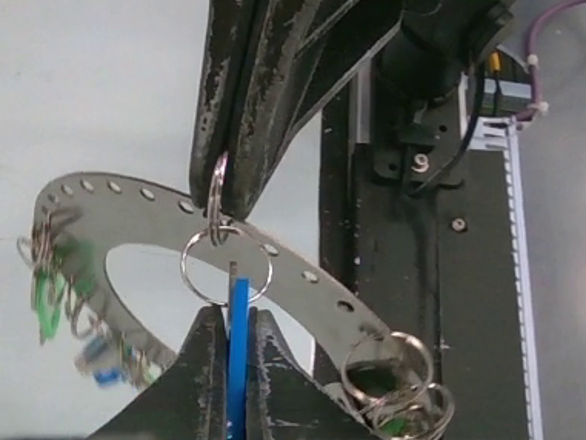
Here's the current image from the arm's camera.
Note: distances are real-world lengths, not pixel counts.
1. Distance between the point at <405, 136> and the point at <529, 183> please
10.5 centimeters
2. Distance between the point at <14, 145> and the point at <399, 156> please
29.0 centimeters
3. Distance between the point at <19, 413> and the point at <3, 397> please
1.4 centimeters
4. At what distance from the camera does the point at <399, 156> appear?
51.1 centimeters
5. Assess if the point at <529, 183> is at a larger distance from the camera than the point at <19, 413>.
Yes
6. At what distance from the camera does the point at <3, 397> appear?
40.7 centimeters
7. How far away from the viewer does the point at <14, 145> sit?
48.4 centimeters
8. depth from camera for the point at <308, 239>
48.9 centimeters
